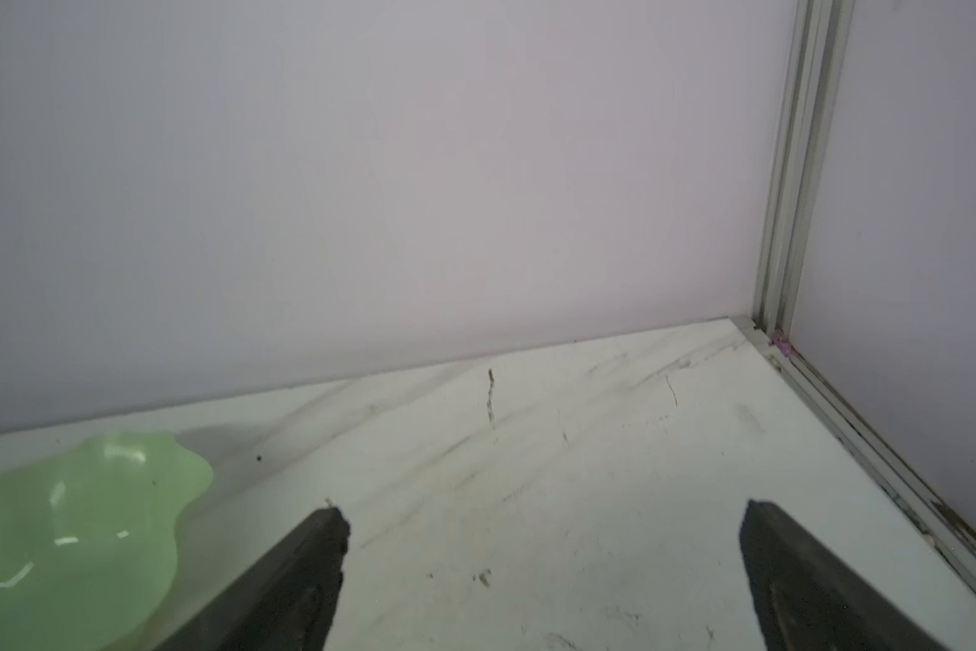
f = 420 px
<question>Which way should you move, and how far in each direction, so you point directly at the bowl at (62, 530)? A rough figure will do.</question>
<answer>You'd go 0.35 m left and 0.20 m down.</answer>
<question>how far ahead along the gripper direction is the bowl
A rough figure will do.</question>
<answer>That'd be 0.14 m.</answer>
